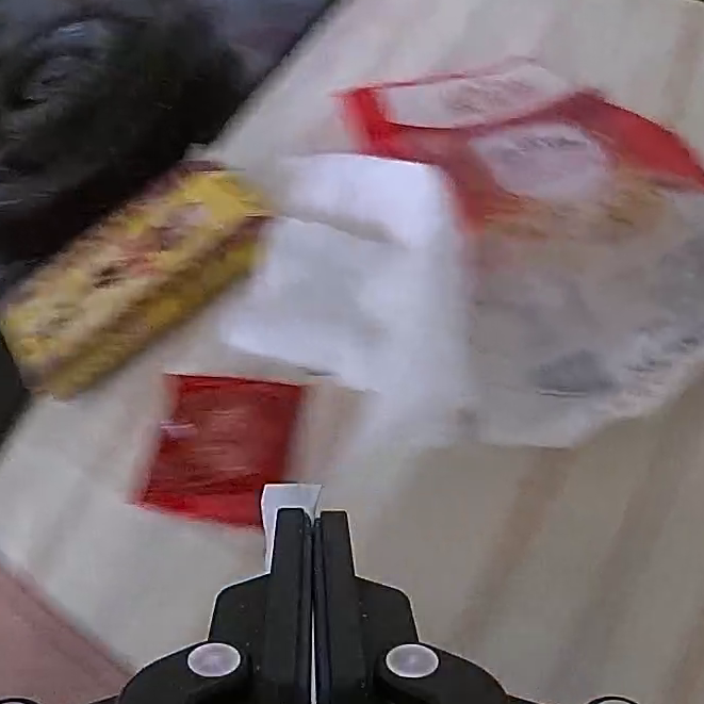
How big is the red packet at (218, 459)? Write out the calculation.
Real span ~ 6.1 cm
Edge pixels: (206, 520), (236, 379)
Apparent span = sqrt((236 - 206)**2 + (520 - 379)**2) = 144 px
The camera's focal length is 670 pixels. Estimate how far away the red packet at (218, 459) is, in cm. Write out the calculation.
Distance = focal length * real span / apparent span = 670 * 6.1 / 144 = 28.4 cm
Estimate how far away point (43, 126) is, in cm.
35.3
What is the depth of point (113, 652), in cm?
23.9
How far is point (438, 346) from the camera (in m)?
0.247
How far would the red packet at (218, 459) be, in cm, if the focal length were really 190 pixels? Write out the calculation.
Distance = focal length * real span / apparent span = 190 * 6.1 / 144 = 8.0 cm
